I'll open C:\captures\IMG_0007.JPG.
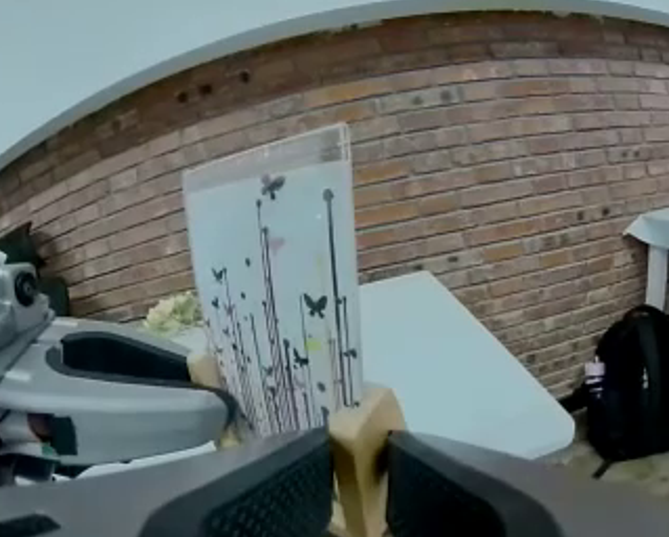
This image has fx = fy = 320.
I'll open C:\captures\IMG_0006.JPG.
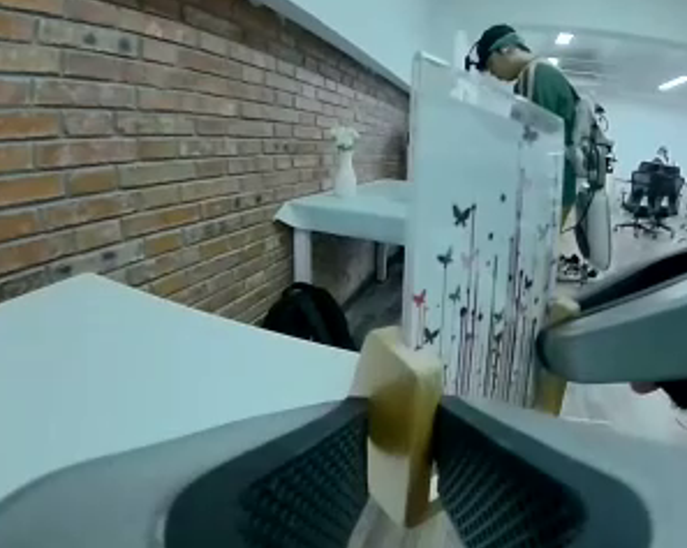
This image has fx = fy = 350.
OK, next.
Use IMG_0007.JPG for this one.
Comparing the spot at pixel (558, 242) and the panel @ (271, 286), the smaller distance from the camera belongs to the panel @ (271, 286).
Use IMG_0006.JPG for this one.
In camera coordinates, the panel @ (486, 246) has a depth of 11.1 cm.
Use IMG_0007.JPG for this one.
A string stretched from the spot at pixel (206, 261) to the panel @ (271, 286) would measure 3.3 cm.
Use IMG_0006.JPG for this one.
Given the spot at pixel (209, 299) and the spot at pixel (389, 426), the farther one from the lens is the spot at pixel (209, 299).
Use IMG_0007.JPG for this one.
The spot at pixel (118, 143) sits 87.3 cm from the camera.
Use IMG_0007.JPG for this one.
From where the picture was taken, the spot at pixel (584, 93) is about 74.1 cm away.
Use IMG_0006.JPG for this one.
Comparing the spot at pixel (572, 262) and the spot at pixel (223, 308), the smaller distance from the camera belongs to the spot at pixel (223, 308).
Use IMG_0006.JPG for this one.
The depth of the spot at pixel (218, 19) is 83.5 cm.
